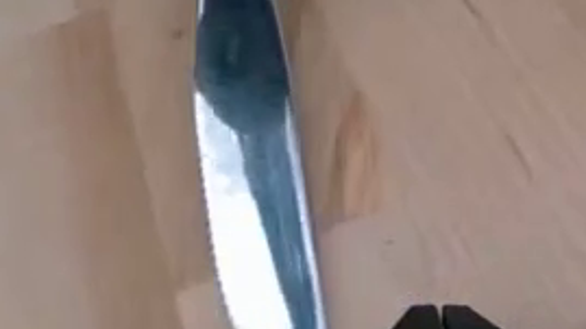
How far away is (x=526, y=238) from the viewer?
0.401 feet

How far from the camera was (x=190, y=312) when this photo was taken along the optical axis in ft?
0.428

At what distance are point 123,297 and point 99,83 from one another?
5.4 centimetres

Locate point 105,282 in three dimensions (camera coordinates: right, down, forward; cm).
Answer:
(-3.5, 2.3, 13.8)

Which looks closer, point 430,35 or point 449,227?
point 449,227

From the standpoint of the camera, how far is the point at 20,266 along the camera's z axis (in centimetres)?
14.5

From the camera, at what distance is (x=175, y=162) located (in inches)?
5.90

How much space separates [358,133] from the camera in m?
0.143

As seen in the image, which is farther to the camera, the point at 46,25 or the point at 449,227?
the point at 46,25

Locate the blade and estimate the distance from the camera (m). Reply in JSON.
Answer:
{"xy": [251, 149], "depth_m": 0.140}

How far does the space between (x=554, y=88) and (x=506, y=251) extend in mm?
37

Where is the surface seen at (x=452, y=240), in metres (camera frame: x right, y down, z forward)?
(0.029, 0.014, 0.125)

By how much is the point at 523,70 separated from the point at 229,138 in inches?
2.40

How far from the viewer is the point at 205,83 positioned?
15.1 centimetres

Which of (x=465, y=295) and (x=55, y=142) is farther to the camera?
(x=55, y=142)

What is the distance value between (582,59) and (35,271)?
4.61 inches

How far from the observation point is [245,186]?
0.137m

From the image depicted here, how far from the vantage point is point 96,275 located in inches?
5.49
